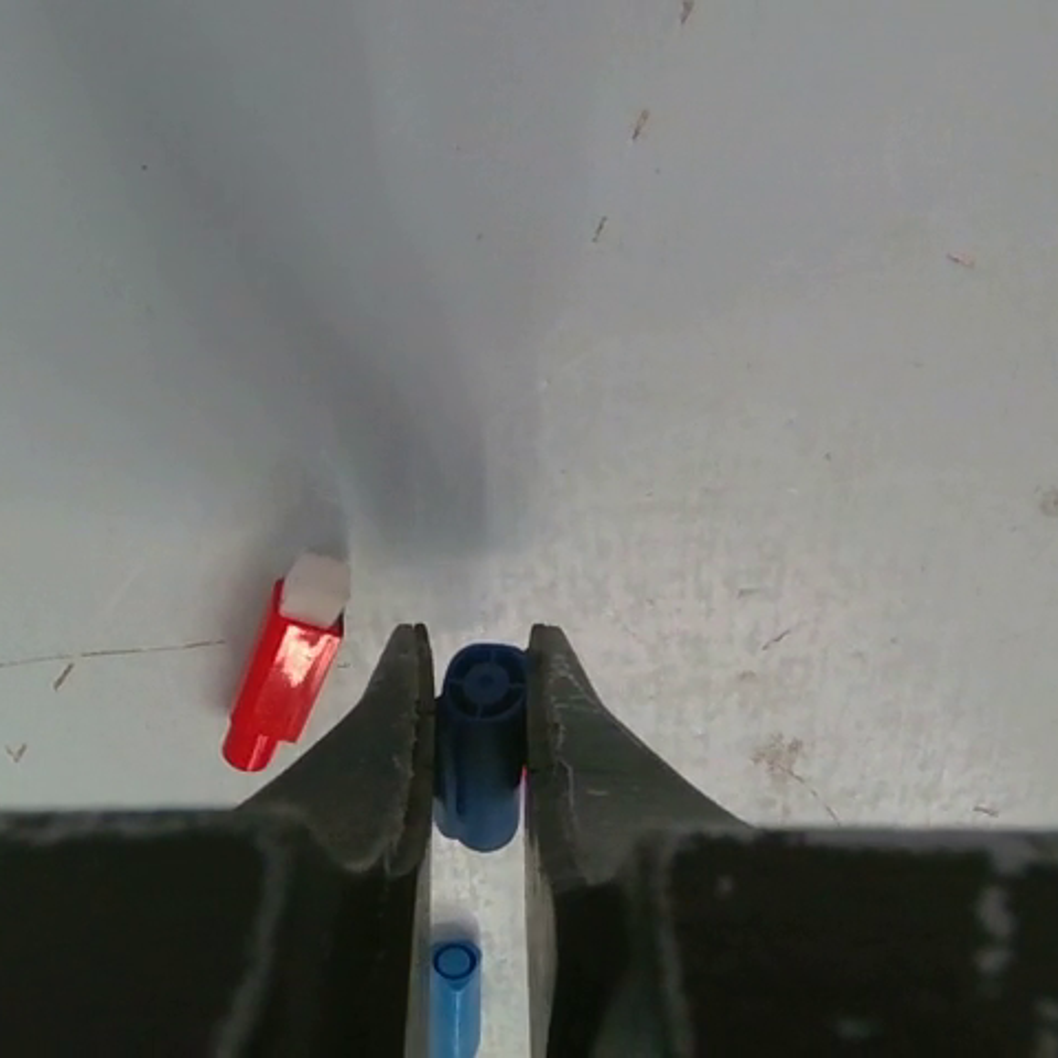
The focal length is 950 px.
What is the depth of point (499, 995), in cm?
21.8
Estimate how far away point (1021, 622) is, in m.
0.186
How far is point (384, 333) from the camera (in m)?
0.142
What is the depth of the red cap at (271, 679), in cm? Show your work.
Real size ≈ 1.2 cm
Endpoints: (245, 670), (316, 694)
Size in the image = √((316 − 245)² + (694 − 670)²) = 75 px
Depth = focal length × real size ÷ size in the image = 950 × 1.2 ÷ 75 = 15.2 cm
